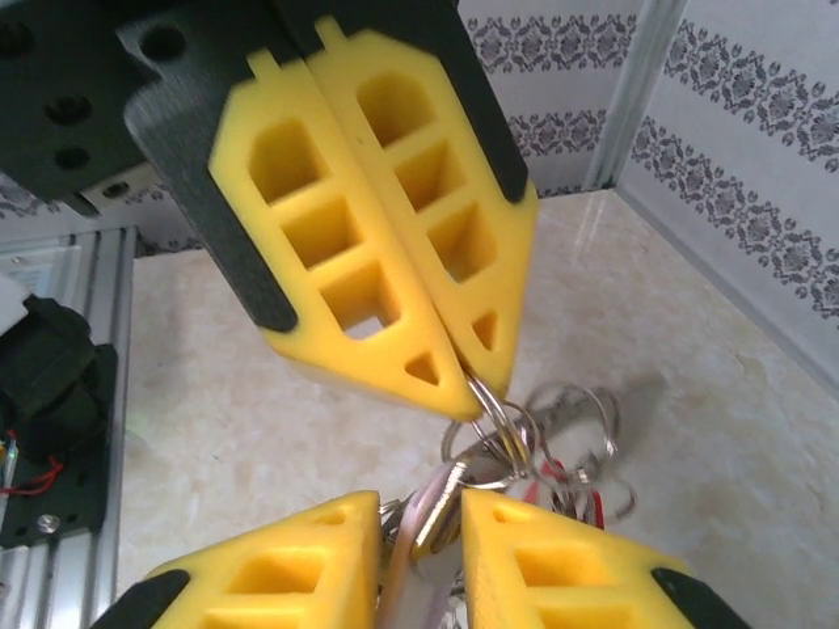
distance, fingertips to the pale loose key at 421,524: 0.003 m
